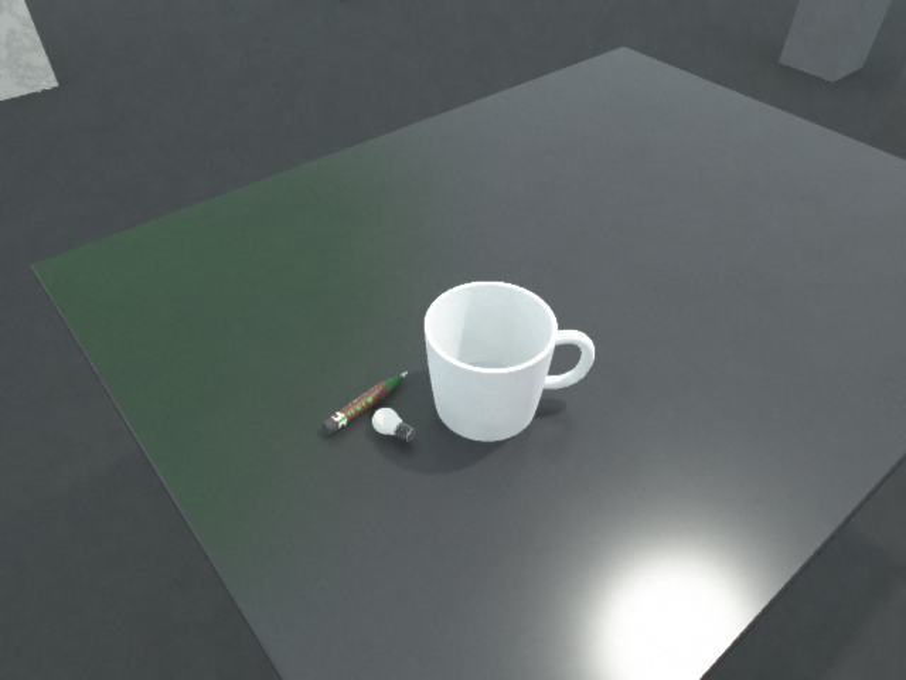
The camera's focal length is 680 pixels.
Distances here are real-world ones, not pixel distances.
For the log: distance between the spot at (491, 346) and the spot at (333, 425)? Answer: 6 inches
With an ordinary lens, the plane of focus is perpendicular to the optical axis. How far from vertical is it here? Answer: 44°
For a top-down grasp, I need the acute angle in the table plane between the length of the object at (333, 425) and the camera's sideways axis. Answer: 45°
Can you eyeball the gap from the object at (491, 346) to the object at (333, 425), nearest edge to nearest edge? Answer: 1 inch
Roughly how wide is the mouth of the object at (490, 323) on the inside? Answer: 4 inches
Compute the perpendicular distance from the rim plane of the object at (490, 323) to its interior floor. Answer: 3 inches
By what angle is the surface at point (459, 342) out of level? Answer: 84°
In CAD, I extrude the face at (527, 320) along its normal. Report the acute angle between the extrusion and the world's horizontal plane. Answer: 4°
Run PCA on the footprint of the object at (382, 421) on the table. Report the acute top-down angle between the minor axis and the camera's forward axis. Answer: 34°
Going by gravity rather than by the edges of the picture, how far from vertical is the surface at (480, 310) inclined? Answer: 4°
